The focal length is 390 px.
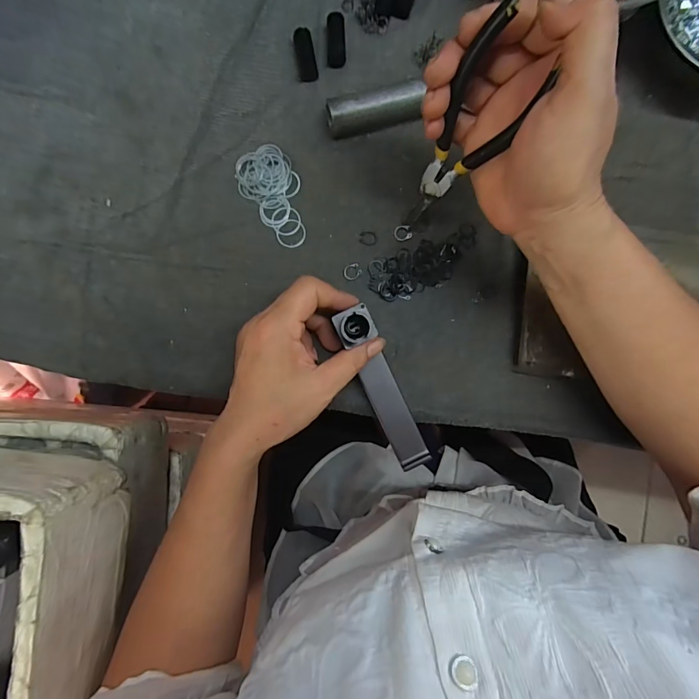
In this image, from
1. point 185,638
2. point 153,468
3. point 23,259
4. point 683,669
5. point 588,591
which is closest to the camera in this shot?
point 683,669

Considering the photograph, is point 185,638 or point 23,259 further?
point 23,259

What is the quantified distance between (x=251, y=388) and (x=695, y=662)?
0.796 feet

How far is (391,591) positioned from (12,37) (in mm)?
483

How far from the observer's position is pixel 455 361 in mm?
304

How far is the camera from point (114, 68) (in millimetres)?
311

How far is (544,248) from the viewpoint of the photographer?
0.219m

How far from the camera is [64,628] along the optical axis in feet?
0.760

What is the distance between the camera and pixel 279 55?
1.041 feet

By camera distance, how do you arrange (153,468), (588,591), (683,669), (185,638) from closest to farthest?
(683,669), (588,591), (185,638), (153,468)

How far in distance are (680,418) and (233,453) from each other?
26.8cm

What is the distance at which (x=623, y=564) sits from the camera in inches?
7.98

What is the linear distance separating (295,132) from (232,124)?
0.052 metres

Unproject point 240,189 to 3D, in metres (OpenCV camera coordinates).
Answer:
(-0.086, -0.126, 0.307)

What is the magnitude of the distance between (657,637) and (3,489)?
333 millimetres

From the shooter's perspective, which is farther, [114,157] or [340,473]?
[340,473]

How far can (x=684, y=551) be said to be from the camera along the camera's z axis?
20.6 cm

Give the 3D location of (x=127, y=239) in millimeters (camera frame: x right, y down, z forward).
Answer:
(-174, -86, 306)

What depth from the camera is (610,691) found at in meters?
0.161

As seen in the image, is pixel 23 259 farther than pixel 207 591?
Yes

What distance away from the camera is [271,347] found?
23.7cm

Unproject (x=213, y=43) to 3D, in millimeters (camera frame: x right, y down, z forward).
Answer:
(-110, -248, 315)

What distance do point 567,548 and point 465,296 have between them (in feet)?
0.592
